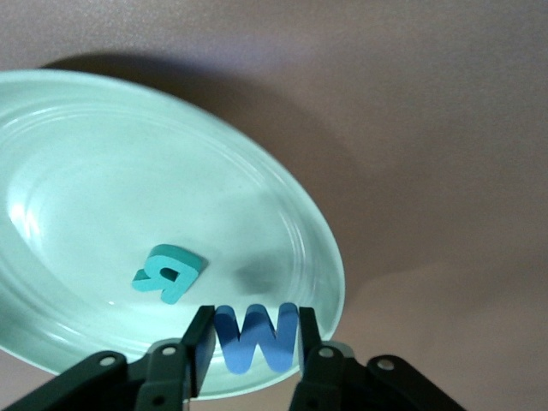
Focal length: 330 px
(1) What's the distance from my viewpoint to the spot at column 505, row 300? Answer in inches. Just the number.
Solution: 7.4
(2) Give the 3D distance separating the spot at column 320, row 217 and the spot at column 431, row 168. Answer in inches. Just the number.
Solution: 2.3
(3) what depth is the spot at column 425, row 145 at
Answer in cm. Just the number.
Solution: 13.5
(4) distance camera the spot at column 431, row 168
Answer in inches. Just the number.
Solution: 5.5
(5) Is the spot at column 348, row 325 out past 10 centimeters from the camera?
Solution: yes
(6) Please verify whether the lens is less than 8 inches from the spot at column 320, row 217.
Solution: yes
